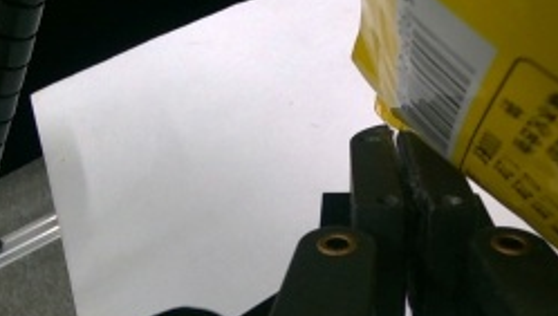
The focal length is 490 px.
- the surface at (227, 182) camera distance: 0.30 m
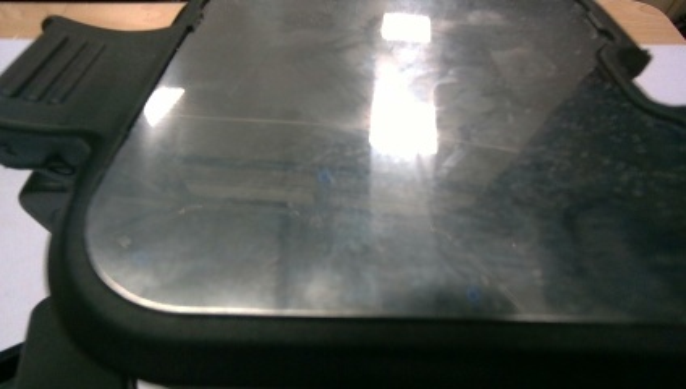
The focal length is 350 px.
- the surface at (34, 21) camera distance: 0.26 m
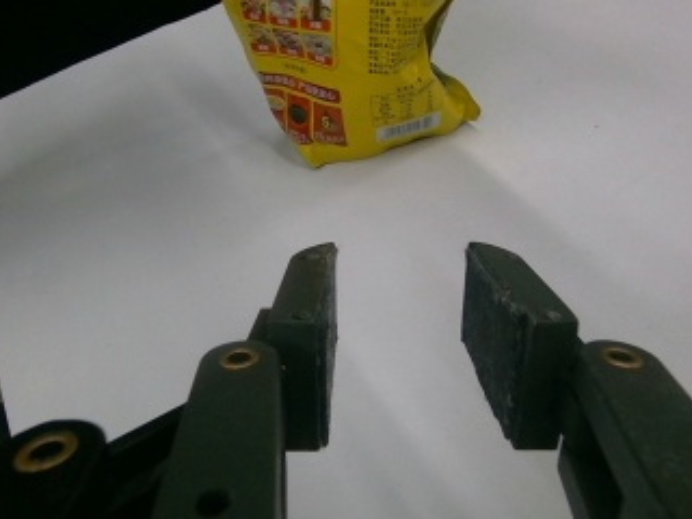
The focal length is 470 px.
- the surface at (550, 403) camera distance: 0.07 m
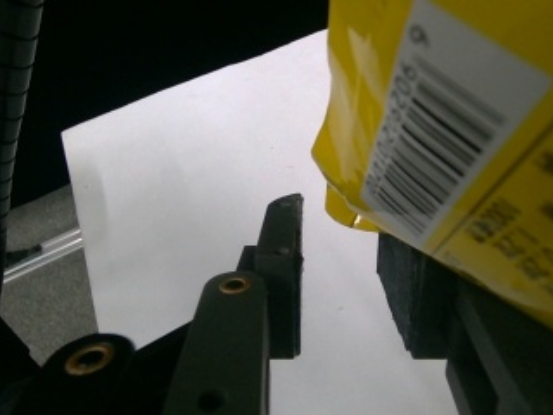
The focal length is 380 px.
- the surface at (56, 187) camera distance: 1.25 m
